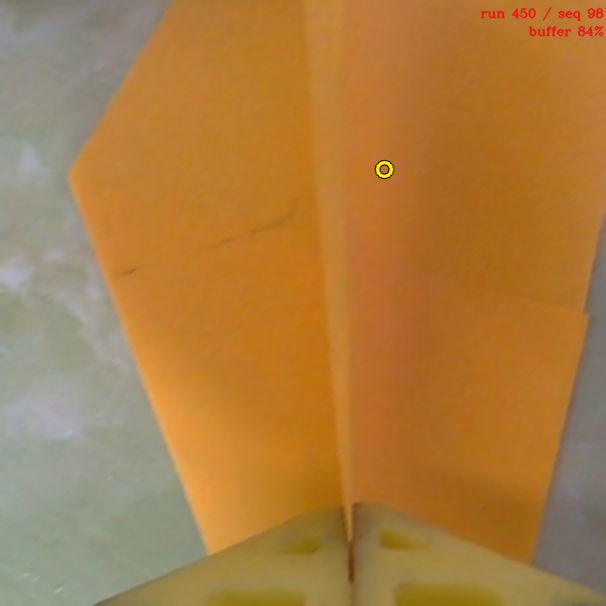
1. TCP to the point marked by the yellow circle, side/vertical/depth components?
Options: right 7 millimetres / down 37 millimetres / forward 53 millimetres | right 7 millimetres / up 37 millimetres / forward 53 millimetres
right 7 millimetres / up 37 millimetres / forward 53 millimetres
